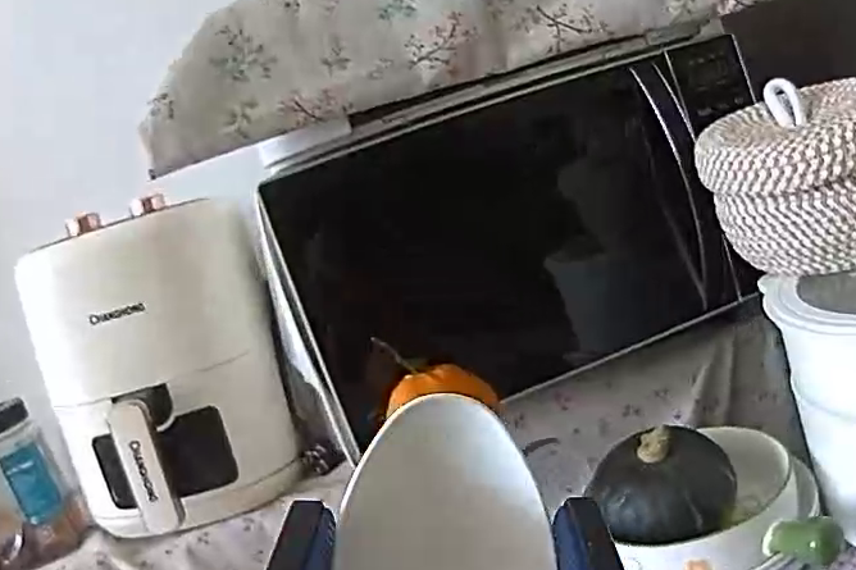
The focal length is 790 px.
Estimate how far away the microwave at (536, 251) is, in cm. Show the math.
True span ≈ 25.6 cm
Edges: (474, 85), (581, 369)
Apparent span = sqrt((581 - 474)^2 + (369 - 85)^2) = 303 px
Depth = focal length * true span / apparent span = 790 * 25.6 / 303 = 66.7 cm
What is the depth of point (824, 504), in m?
0.49
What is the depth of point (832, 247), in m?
0.47
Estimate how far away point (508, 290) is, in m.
0.65
